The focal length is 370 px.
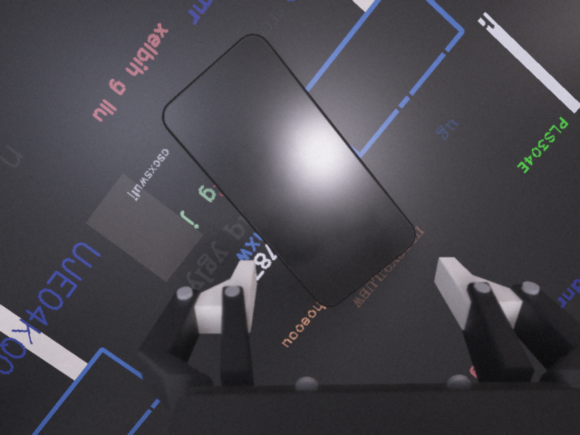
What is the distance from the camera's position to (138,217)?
217mm

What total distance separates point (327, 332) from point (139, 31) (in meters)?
0.203

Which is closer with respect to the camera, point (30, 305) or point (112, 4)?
point (112, 4)

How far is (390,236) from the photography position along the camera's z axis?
215 mm

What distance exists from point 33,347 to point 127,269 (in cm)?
7.6

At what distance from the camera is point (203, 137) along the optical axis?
20.3cm

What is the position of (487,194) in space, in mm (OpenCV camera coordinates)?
(117, -14, 222)

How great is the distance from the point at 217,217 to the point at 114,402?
5.29 inches

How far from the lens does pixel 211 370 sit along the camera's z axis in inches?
9.17

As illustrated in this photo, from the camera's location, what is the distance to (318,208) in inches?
8.32

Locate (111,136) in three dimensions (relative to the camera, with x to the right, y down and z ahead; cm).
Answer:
(-10.0, -4.5, 20.9)

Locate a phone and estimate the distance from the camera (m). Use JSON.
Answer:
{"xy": [288, 170], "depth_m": 0.208}

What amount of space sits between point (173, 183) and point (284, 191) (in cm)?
6.4

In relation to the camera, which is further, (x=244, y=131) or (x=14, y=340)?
(x=14, y=340)

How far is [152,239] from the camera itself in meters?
0.219

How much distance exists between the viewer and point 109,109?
0.680ft

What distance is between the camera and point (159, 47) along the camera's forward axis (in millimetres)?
203
